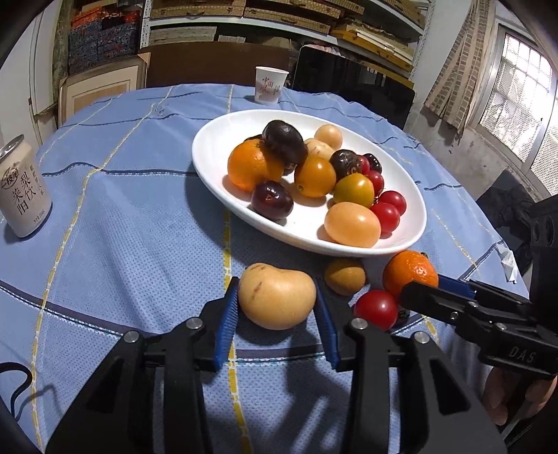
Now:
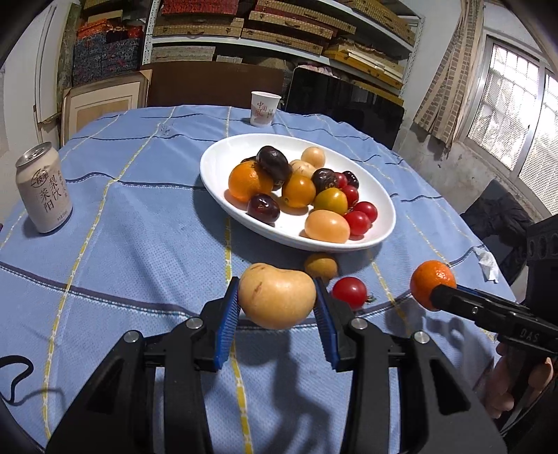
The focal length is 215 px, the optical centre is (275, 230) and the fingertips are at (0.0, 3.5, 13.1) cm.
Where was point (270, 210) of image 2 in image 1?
[281, 202]
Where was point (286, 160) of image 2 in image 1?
[300, 137]
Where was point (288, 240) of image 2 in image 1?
[303, 244]
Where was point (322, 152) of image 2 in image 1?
[338, 131]
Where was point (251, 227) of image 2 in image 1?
[255, 224]
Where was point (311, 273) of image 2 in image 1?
[333, 285]
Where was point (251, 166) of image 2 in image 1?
[256, 146]
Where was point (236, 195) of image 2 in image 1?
[237, 183]
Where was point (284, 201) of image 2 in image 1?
[297, 189]
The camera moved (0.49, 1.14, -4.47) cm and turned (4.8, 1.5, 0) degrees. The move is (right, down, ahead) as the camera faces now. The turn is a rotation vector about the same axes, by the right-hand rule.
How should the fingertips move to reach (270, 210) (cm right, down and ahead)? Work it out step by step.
In image 1: (281, 202)
Lens distortion: small
Corrected for the turn = (281, 202) rotated by (-4.8, -1.5, 0) degrees = (275, 220)
Shift in y = 220 − 210 = 10 px
Pixels from centre = 220 − 230 = -10 px
Depth = (focal length × move down − pixels from centre × move ahead) ÷ shift = (215 × 1.14 − (-10) × (-4.47)) ÷ 10 = (245.1 − 44.7) ÷ 10 = 200.4 ÷ 10 = 20.0 cm
Right of the camera = (x − centre x) × depth ÷ focal length = (270 − 275) × 20.0 ÷ 215 = -0.5 cm
Down from the camera = (y − centre y) × depth ÷ focal length = (210 − 230) × 20.0 ÷ 215 = -1.9 cm
From the fingertips = (right, down, depth) − fingertips = (-0.5, -1.9, 20.0) − (0.0, 3.5, 13.1) = (-0.5, -5.4, 6.9) cm
Between the fingers? no
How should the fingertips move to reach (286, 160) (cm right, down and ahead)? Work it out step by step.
In image 1: (300, 137)
Lens distortion: small
Corrected for the turn = (300, 137) rotated by (-4.8, -1.5, 0) degrees = (294, 158)
Shift in x = 294 − 286 = 8 px, too small to triangulate
Depth ≈ 20.5 cm
Right of the camera ≈ 1.0 cm
Down from the camera ≈ -6.9 cm
From the fingertips = (right, down, depth) − fingertips = (1.0, -6.9, 20.5) − (0.0, 3.5, 13.1) = (1.0, -10.4, 7.4) cm
Between the fingers? no
